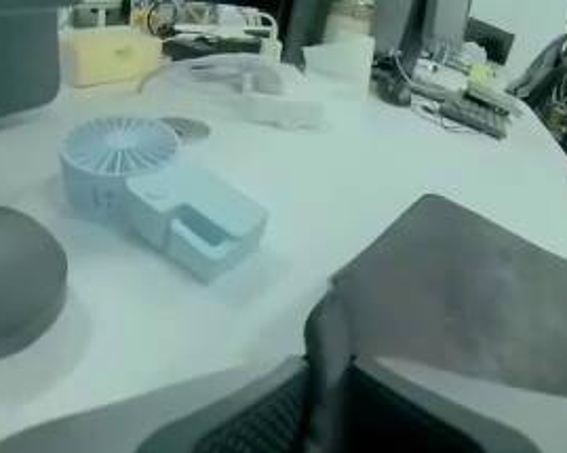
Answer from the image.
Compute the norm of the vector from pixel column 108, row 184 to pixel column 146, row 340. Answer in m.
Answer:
0.080
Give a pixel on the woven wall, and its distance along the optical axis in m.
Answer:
woven wall not visible
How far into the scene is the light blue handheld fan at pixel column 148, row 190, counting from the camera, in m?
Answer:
0.153
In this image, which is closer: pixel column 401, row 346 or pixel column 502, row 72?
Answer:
pixel column 401, row 346
